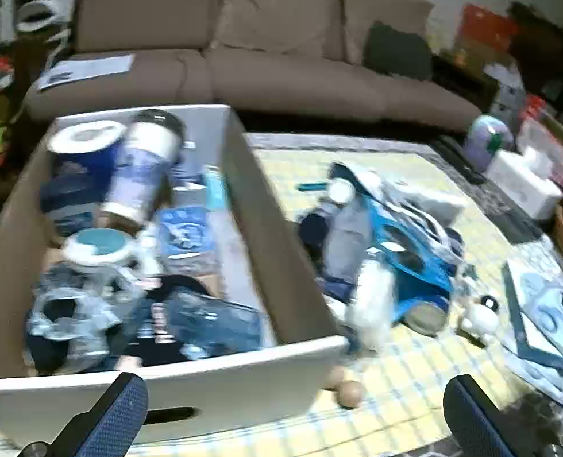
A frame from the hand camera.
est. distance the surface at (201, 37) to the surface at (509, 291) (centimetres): 147.9
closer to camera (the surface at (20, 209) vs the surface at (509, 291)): surface at (20, 209)
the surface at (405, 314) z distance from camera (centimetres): 35.8
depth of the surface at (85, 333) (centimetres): 24.5
